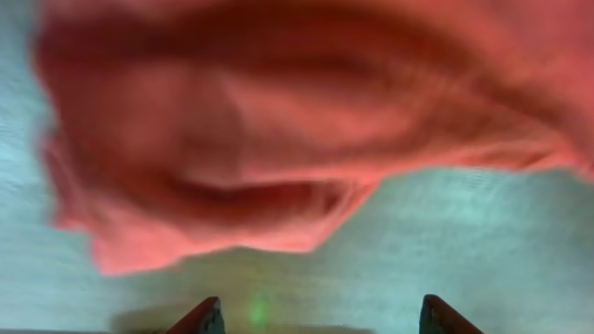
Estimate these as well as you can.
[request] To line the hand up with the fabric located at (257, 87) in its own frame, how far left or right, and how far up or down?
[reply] 0.022 m to the left / 0.044 m up
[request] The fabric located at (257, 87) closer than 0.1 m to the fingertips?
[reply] yes
